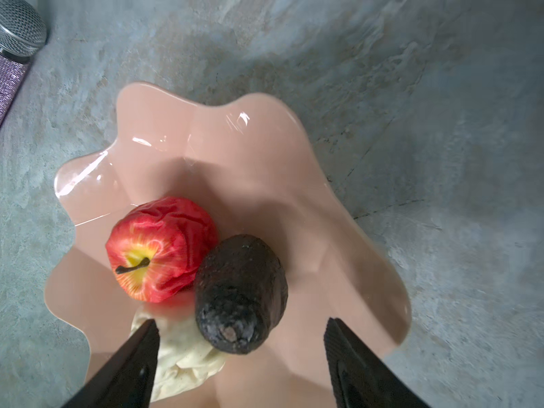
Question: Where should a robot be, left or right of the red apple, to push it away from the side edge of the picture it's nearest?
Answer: left

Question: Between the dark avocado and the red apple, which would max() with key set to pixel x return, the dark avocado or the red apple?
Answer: the dark avocado

